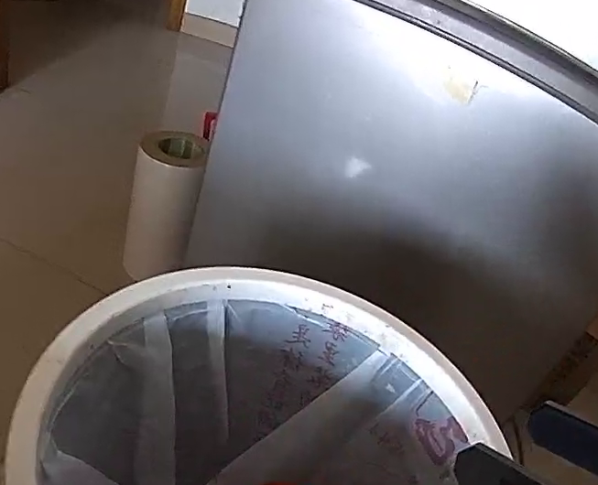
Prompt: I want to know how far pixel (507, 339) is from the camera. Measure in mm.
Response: approx. 607 millimetres

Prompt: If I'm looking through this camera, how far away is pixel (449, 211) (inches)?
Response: approx. 22.4 inches

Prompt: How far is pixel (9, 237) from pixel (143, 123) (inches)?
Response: approx. 25.2 inches

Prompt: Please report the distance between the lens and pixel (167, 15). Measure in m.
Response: approx. 2.597 metres

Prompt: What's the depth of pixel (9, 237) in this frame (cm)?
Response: approx. 97.3 centimetres

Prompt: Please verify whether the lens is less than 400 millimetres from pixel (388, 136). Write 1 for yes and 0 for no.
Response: 0

